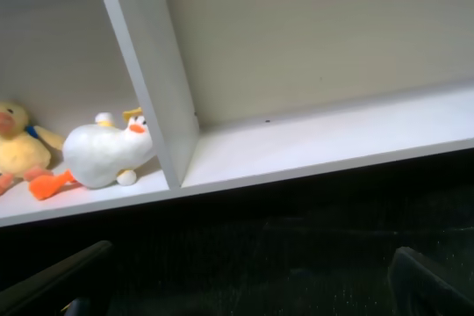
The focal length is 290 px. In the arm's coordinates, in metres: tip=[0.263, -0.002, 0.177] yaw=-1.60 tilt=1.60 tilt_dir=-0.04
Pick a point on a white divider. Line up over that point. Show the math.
White divider: at (141, 20)
Spot straight below the gripper: below the picture
Offset right in the picture ~ -0.099 m
Offset up in the picture ~ 0.239 m
Picture right, in the arm's axes = (cos(yaw), sin(yaw)) = (cos(-1.60), sin(-1.60)) = (-0.029, -1.000)
Picture up, in the arm's axes = (-sin(yaw), cos(yaw)) = (1.000, -0.029)
Move = offset right * picture right + offset up * picture up = -0.099 * (-0.029, -1.000) + 0.239 * (1.000, -0.029) = (0.242, 0.092) m
Target = tip + move = (0.263, -0.002) + (0.242, 0.092) = (0.505, 0.090) m
Length of the move = sqrt(0.242**2 + 0.092**2) = 0.259 m
Lined up before the move (within 0.02 m)? 0.259 >= 0.02, so no
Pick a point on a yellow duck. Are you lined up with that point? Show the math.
Yellow duck: at (16, 147)
Spot straight below the gripper: below the picture
Offset right in the picture ~ -0.338 m
Offset up in the picture ~ 0.273 m
Picture right, in the arm's axes = (cos(yaw), sin(yaw)) = (cos(-1.60), sin(-1.60)) = (-0.029, -1.000)
Picture up, in the arm's axes = (-sin(yaw), cos(yaw)) = (1.000, -0.029)
Move = offset right * picture right + offset up * picture up = -0.338 * (-0.029, -1.000) + 0.273 * (1.000, -0.029) = (0.283, 0.330) m
Target = tip + move = (0.263, -0.002) + (0.283, 0.330) = (0.546, 0.328) m
Length of the move = sqrt(0.283**2 + 0.330**2) = 0.435 m
Lined up (within 0.02 m)? 0.435 >= 0.02, so no
